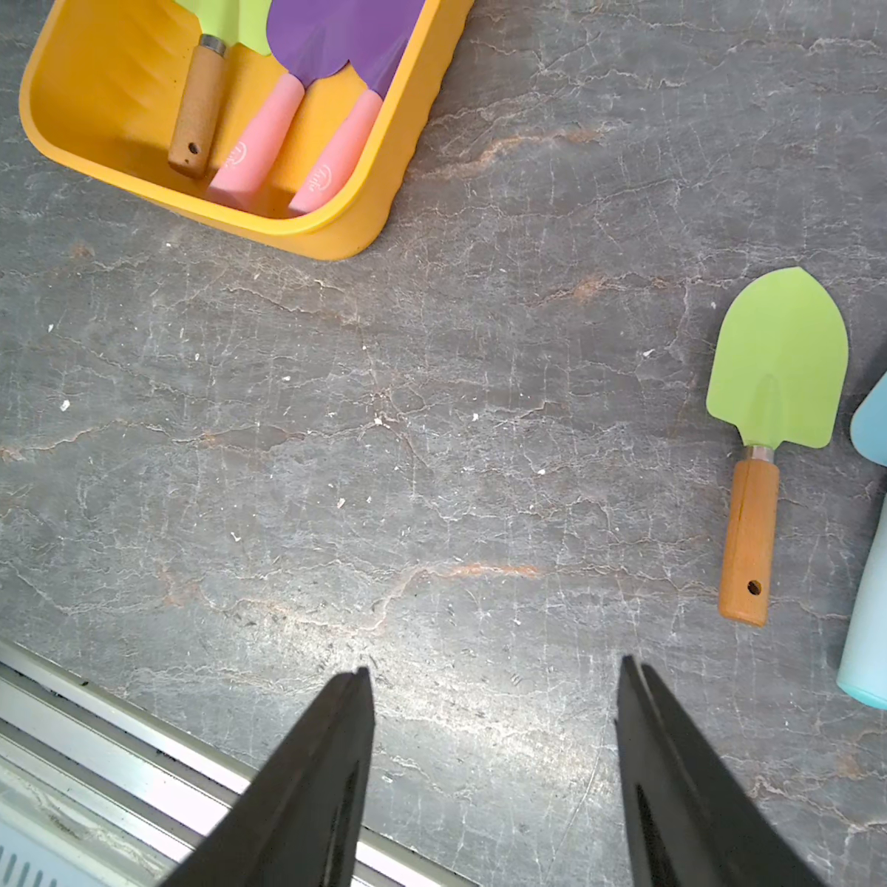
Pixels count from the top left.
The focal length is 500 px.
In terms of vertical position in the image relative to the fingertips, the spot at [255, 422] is further up.
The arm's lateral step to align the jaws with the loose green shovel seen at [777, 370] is 6.6 inches right.
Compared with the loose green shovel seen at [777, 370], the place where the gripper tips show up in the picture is lower.
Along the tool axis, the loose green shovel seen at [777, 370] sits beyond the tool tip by 8.3 inches.
